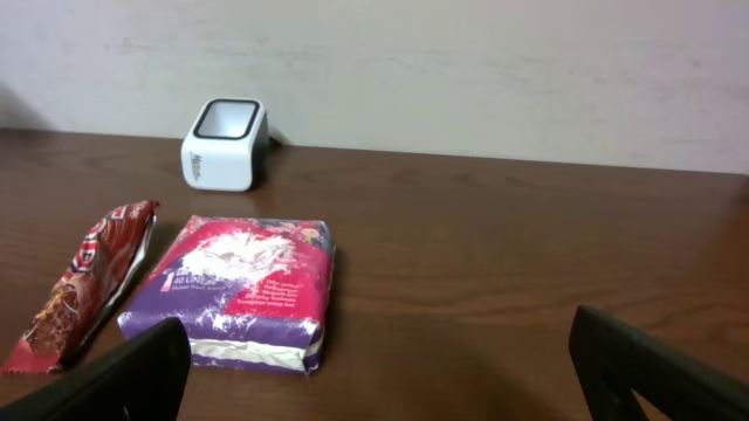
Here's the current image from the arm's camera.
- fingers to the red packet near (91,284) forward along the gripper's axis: 15.9 cm
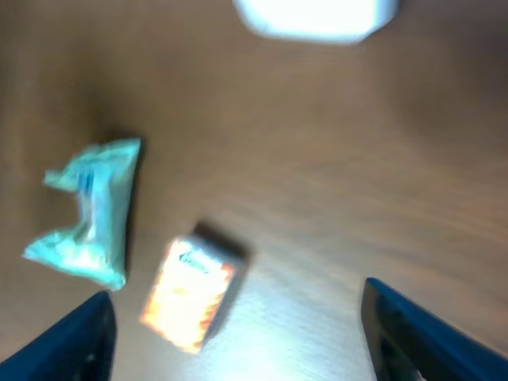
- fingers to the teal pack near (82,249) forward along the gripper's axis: 16.2 cm
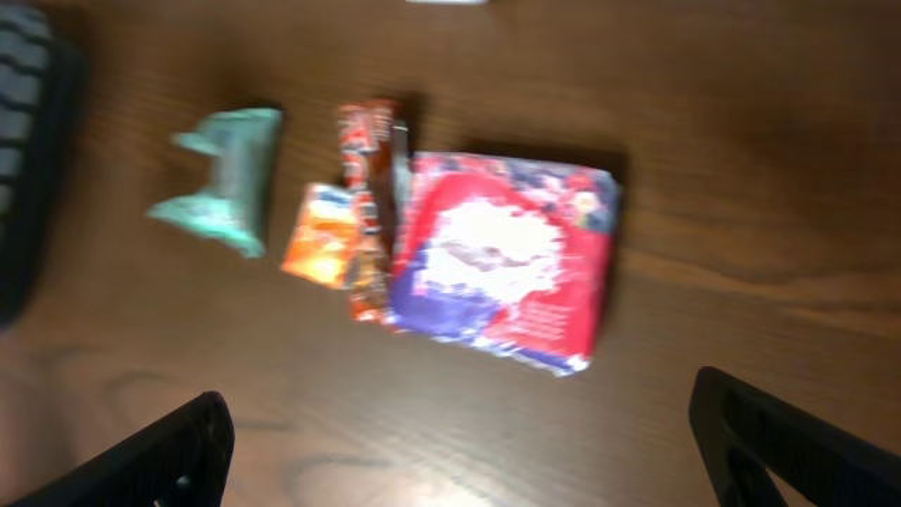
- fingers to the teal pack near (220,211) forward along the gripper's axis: 27.0 cm
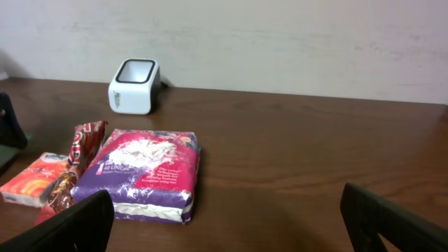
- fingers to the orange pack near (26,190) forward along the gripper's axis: 13.6 cm
